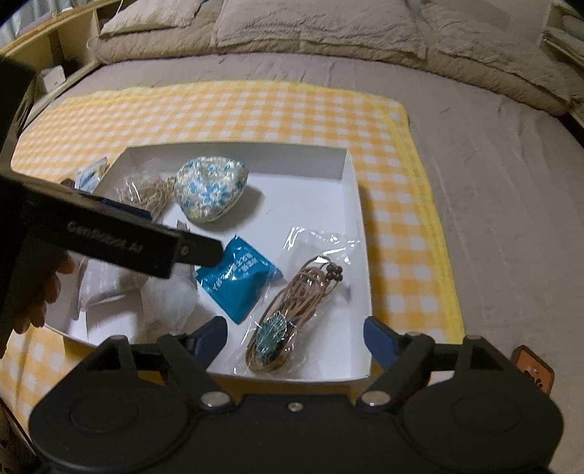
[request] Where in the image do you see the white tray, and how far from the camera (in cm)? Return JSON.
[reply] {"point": [360, 233], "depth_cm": 25.4}
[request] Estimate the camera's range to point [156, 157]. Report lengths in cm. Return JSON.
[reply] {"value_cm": 34.9}
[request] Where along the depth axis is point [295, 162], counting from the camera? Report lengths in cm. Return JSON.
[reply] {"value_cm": 35.3}
